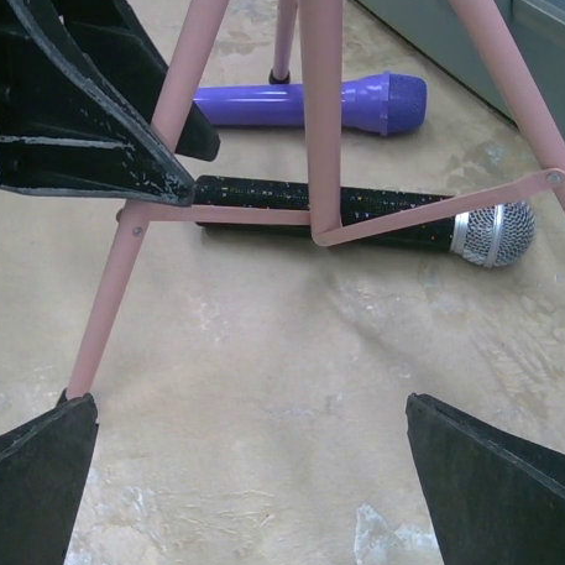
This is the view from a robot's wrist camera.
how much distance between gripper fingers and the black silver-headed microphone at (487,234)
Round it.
~25 centimetres.

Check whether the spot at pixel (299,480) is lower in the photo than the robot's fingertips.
Yes.

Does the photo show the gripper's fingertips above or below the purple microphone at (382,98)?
Below.

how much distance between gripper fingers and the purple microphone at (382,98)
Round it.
~34 centimetres.

